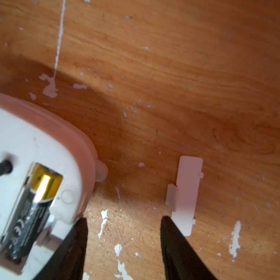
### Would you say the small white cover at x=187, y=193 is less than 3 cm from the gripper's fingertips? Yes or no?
no

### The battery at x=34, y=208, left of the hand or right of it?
left

